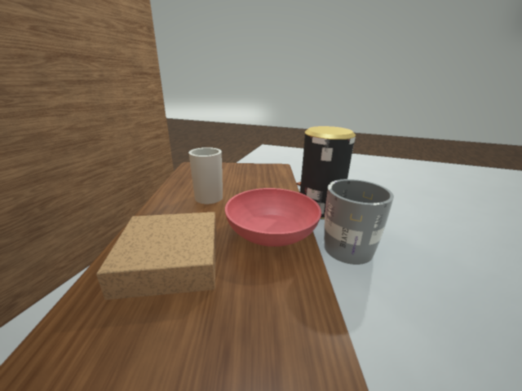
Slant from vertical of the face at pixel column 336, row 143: 0°
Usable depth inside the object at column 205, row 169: 75 millimeters
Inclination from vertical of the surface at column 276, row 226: 90°
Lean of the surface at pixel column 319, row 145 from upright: 0°
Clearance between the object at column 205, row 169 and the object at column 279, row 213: 58 millimeters
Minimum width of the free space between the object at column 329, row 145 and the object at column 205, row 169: 124 millimeters
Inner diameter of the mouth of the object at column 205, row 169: 42 millimeters
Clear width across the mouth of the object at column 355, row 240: 60 millimeters
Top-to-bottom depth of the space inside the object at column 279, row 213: 32 millimeters
